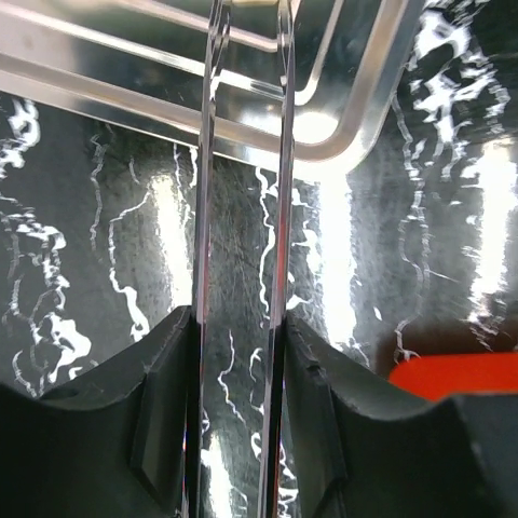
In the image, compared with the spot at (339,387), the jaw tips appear higher.
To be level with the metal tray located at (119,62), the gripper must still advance 16.0cm.
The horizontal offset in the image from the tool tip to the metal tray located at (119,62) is 7.1cm left.
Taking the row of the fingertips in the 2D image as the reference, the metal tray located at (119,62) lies above it.
